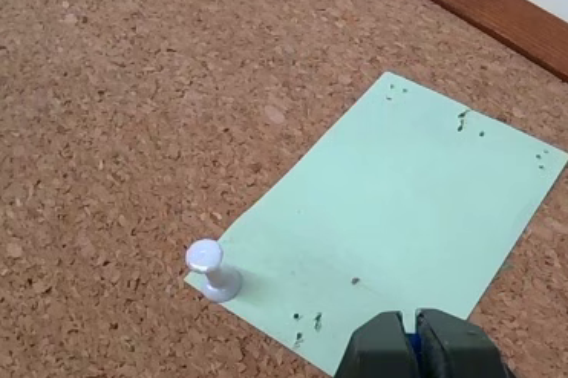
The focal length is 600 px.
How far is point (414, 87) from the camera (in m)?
0.147
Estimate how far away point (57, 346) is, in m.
0.108
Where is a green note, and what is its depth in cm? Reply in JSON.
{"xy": [395, 225], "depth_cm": 12.4}
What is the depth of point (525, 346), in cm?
11.1
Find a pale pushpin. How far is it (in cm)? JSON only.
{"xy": [212, 271], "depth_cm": 10.5}
